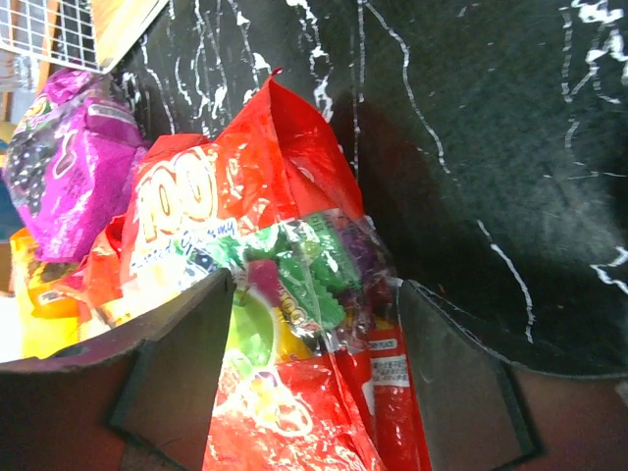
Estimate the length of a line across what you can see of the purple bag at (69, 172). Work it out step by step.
Physical size ≈ 15.8 cm
Opposite edges: (41, 258), (101, 75)
Apparent size = √((101 - 41)² + (258 - 75)²) = 193 px
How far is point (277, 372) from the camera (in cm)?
14.0
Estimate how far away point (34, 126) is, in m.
0.318
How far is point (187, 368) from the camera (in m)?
0.094
